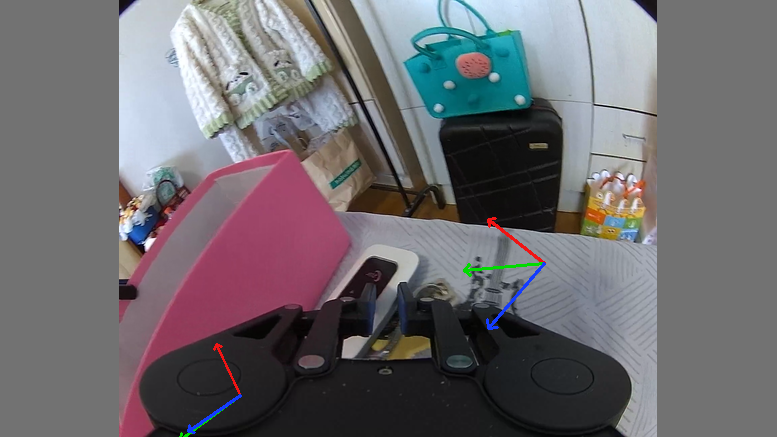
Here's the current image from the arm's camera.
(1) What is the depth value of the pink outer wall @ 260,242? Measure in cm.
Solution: 15.3
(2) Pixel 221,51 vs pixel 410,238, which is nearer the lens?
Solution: pixel 410,238
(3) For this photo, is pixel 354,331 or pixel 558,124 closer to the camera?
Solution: pixel 354,331
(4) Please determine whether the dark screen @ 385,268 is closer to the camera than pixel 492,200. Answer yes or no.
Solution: Yes
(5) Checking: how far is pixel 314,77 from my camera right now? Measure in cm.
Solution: 83.1
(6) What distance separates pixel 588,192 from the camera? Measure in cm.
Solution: 67.1
